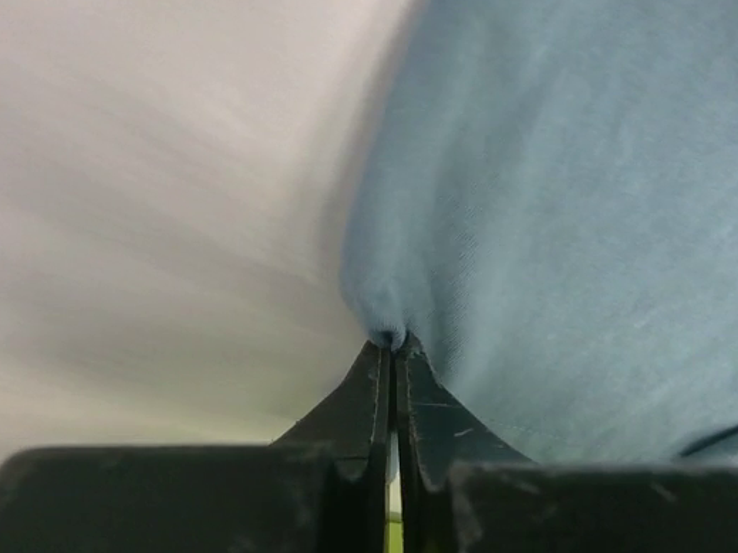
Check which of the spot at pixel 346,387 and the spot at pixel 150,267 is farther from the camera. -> It would be the spot at pixel 150,267.
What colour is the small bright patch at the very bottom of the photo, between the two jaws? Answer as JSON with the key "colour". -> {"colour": "yellow-green"}
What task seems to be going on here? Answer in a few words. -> Gripping or lifting a cloth
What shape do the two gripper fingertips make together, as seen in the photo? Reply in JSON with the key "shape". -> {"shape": "triangle"}
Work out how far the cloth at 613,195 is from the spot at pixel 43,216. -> The distance is about 124 millimeters.
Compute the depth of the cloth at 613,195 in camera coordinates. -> It's roughly 121 millimeters from the lens.
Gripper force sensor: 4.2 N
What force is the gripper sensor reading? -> The gripper force sensor reads 4.2 N.
